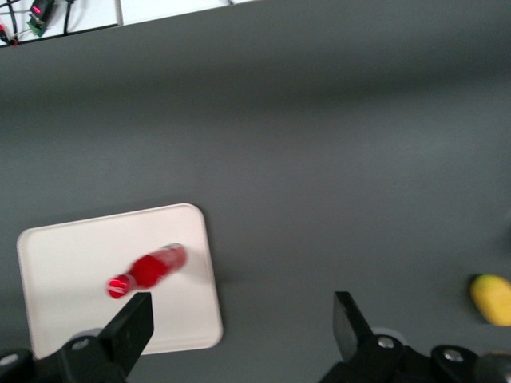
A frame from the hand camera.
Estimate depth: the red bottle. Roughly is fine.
About 15 in
